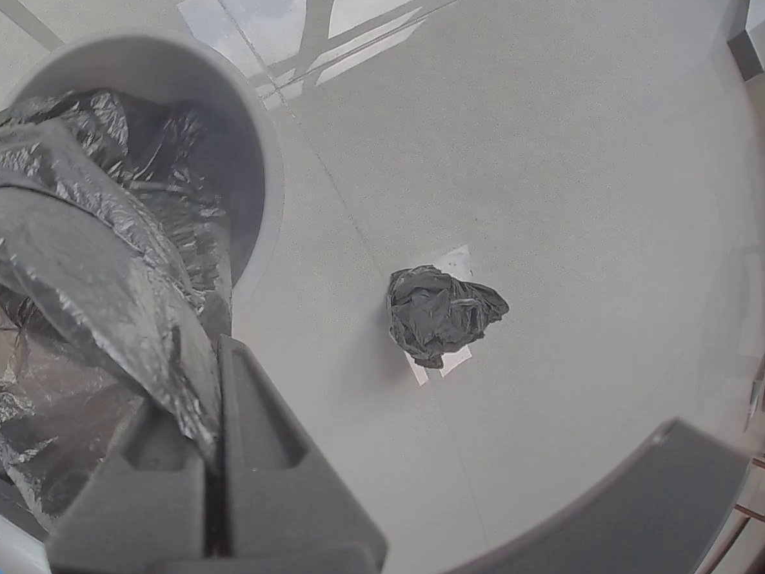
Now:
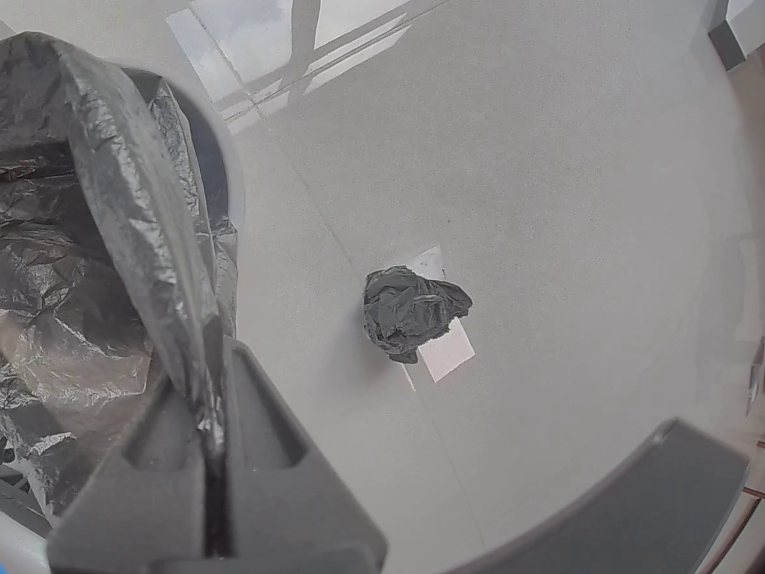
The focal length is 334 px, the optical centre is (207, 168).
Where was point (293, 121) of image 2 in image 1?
[315, 110]
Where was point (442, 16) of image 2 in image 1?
[468, 8]
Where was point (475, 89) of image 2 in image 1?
[500, 83]
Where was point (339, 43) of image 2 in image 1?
[363, 31]
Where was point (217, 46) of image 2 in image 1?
[235, 29]
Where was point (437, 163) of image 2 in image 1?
[462, 157]
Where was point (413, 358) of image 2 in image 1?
[438, 363]
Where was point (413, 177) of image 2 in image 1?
[439, 172]
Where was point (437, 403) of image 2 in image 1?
[455, 407]
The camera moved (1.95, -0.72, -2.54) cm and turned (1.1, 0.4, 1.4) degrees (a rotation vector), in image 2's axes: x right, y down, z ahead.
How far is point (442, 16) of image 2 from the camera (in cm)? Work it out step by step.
Match in image 1: (468, 8)
Lens distortion: too large to triangulate
Depth by eye: about 44.5 cm
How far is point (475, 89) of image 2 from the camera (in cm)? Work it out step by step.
Match in image 1: (500, 83)
Lens distortion: too large to triangulate
Depth by eye: about 41.2 cm
